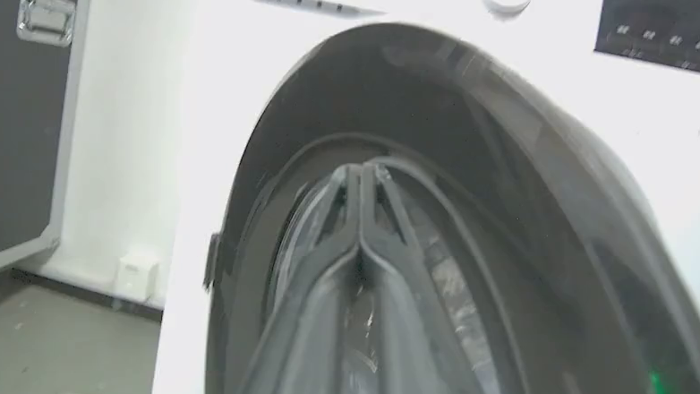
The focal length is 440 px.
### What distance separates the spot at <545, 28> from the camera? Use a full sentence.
The spot at <545, 28> is at a depth of 0.375 m.

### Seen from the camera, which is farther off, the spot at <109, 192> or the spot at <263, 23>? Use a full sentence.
As for the spot at <109, 192> and the spot at <263, 23>, the farther away is the spot at <109, 192>.

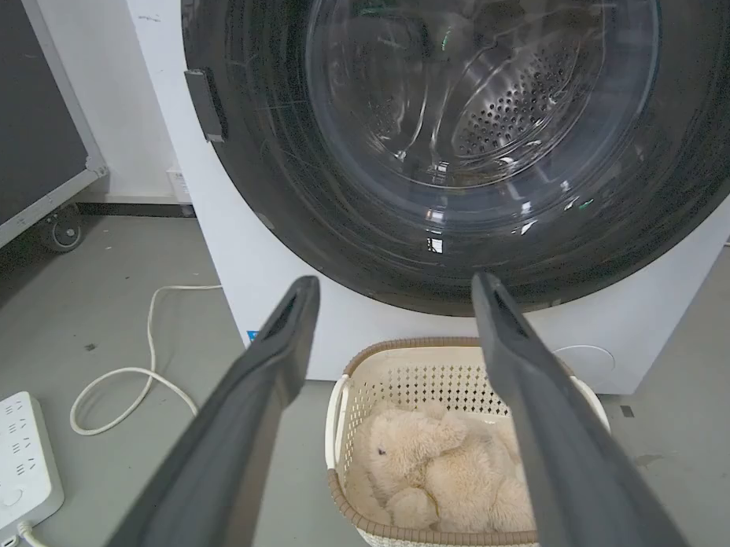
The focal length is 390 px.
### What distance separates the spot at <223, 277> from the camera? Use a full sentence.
The spot at <223, 277> is at a depth of 0.521 m.

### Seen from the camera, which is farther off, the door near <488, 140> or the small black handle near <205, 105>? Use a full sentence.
As for the door near <488, 140> and the small black handle near <205, 105>, the farther away is the door.

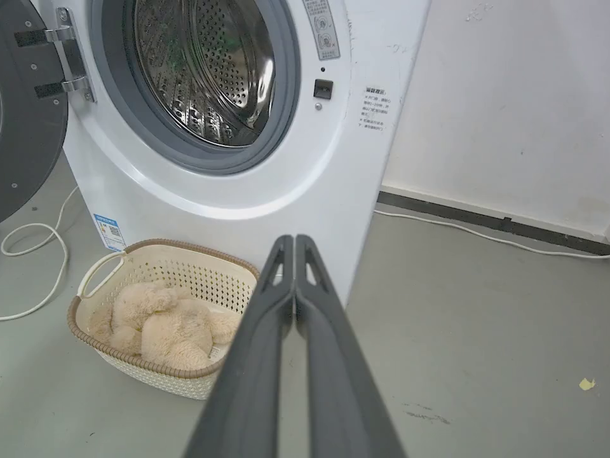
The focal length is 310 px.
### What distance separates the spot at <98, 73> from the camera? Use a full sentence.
The spot at <98, 73> is at a depth of 0.474 m.

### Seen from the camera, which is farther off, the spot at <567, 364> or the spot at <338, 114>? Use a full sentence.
As for the spot at <567, 364> and the spot at <338, 114>, the farther away is the spot at <567, 364>.

